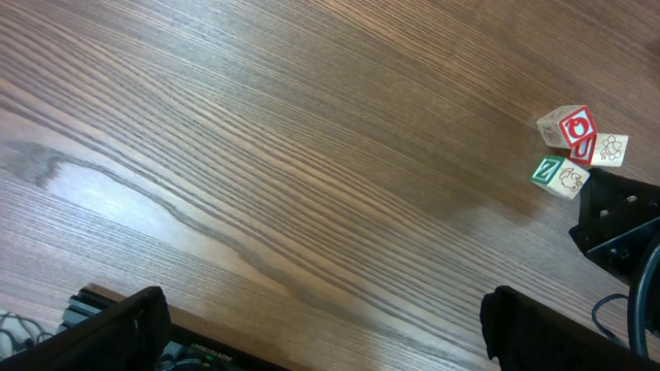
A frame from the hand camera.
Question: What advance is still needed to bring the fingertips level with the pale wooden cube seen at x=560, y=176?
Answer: ~0.212 meters

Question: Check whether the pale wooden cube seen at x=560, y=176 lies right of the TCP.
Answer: yes

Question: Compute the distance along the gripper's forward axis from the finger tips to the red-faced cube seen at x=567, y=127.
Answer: ~0.223 meters

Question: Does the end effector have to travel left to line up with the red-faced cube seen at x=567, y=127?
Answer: no

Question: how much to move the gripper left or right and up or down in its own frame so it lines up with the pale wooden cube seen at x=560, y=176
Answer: 0.214 meters to the right and 0.056 meters down

